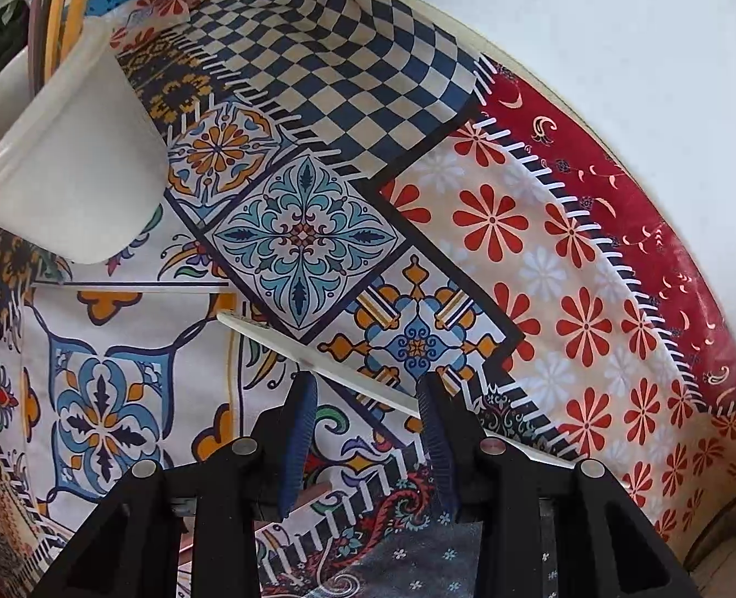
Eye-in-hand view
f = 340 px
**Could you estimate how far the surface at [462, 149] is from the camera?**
The surface at [462, 149] has a depth from the camera of 6.4 in.

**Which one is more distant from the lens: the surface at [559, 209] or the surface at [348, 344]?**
Between the surface at [559, 209] and the surface at [348, 344], the object deeper in the scene is the surface at [559, 209].

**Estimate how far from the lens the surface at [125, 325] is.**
The camera depth at the surface at [125, 325] is 5.1 in.

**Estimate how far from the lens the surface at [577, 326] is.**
The estimated depth of the surface at [577, 326] from the camera is 5.9 in.

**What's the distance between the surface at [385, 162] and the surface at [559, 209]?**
The estimated distance from the surface at [559, 209] to the surface at [385, 162] is 3.9 in.

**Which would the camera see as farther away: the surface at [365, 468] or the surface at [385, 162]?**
Between the surface at [365, 468] and the surface at [385, 162], the one lying at greater depth is the surface at [385, 162].

